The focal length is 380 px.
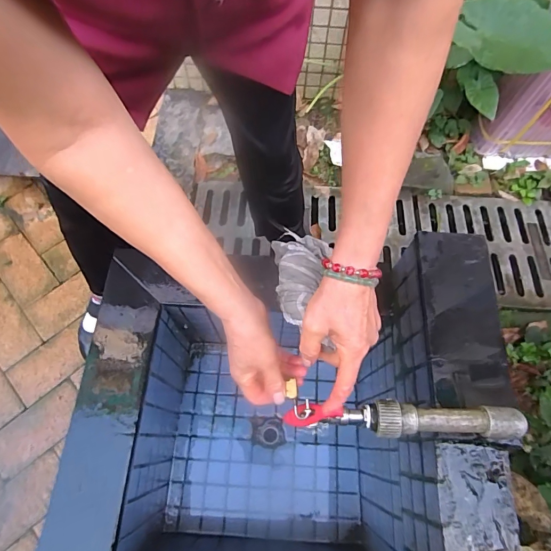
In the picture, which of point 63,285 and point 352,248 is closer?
point 352,248

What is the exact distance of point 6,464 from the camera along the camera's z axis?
847mm

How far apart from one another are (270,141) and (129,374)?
0.46 meters

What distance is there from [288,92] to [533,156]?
1.08m

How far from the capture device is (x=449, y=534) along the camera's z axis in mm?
435

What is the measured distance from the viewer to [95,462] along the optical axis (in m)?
0.57

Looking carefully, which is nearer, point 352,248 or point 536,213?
point 352,248

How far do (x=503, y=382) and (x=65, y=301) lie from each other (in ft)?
3.28

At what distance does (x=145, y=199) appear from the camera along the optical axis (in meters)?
0.32

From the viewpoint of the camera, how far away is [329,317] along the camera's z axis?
0.34 meters

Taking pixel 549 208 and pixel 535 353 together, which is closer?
pixel 535 353

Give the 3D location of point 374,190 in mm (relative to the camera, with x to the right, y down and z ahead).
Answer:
(80, -68, 309)

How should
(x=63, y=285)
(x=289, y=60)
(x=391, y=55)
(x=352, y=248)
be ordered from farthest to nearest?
(x=63, y=285) > (x=289, y=60) > (x=352, y=248) > (x=391, y=55)

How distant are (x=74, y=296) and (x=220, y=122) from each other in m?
0.73

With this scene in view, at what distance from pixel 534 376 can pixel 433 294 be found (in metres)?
0.62

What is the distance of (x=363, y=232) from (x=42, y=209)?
1099 millimetres

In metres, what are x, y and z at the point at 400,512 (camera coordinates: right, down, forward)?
(0.194, 0.370, 0.577)

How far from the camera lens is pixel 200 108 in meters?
1.29

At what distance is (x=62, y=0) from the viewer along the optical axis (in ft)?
0.69

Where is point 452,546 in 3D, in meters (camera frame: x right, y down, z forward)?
(0.205, 0.315, 0.429)

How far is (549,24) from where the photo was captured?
835 mm

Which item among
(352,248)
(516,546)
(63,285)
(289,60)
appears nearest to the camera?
(352,248)

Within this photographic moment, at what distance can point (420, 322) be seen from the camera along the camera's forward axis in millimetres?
547
